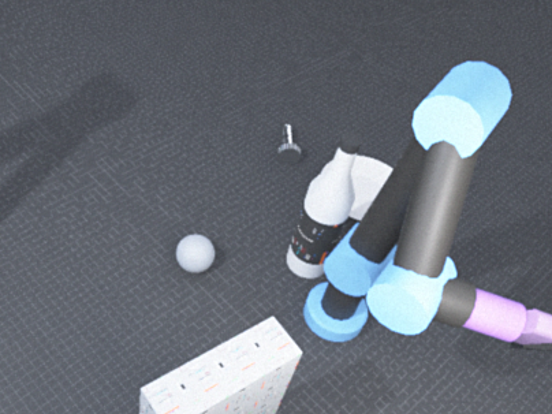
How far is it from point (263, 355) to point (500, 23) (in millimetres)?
1485

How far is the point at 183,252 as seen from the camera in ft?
3.512

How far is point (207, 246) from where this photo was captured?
1.079 meters

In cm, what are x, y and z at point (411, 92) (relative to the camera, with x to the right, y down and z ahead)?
(32.5, -27.6, 158.9)

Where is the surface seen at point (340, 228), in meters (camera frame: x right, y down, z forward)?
(0.106, 0.037, 1.068)

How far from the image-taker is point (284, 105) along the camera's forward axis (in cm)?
147.0

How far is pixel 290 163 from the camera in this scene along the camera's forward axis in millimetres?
1337

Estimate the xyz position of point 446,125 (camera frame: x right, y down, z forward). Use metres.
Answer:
(0.185, -0.089, 0.723)

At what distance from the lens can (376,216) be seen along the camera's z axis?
0.879m

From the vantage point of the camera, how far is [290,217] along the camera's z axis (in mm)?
1242

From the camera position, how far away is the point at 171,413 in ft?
2.167

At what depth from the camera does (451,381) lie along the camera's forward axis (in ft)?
3.487

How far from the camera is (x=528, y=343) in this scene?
84.9 cm
